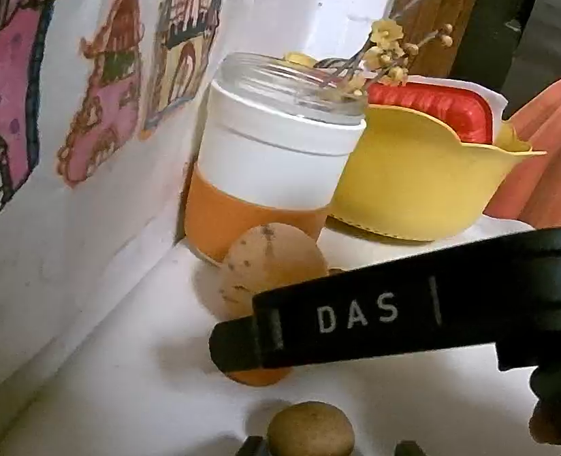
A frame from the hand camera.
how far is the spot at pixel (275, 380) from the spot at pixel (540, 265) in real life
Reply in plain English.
My estimate is 0.134 metres.
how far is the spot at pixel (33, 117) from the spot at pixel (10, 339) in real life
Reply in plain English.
My estimate is 0.059 metres.
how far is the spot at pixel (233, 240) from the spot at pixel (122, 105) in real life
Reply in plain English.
My estimate is 0.121 metres.
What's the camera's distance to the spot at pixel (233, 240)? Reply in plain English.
Maybe 0.262 metres.
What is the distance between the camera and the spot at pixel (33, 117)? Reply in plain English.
Looks like 0.111 metres.
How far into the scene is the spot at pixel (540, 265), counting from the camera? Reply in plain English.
The spot at pixel (540, 265) sits about 0.089 metres away.
